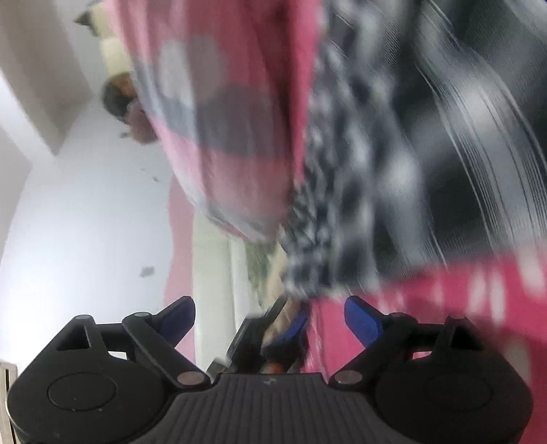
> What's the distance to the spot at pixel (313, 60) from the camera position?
About 0.281 meters.
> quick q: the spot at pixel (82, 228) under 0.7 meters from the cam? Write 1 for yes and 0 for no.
0
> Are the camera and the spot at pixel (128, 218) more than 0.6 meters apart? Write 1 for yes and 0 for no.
1
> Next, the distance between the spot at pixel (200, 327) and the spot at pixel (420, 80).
About 1.192 meters.
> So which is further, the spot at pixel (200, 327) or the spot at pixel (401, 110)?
The spot at pixel (200, 327).
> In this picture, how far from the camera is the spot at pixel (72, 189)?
About 1.605 meters.
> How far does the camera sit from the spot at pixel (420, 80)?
About 0.098 meters.
